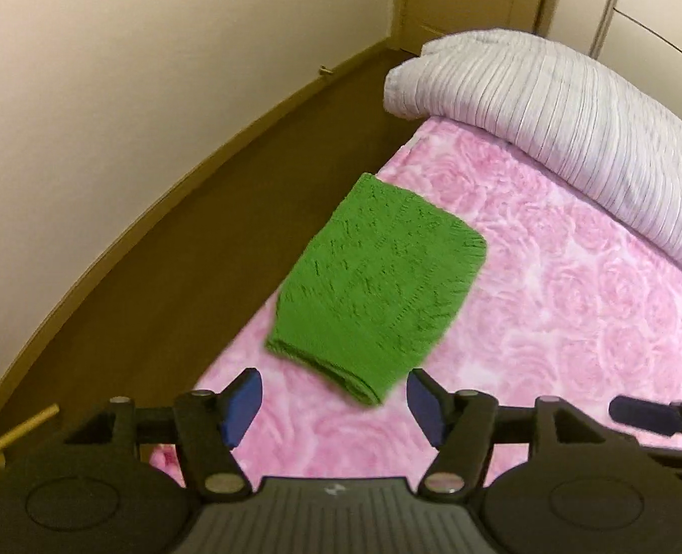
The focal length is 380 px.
[request] Give me the depth of the spot at (541, 141). Give it in cm. Answer in a sentence.
[reply] I'd estimate 63.6 cm.
[request] Locate the rolled white ribbed duvet with one point.
[reply] (583, 135)
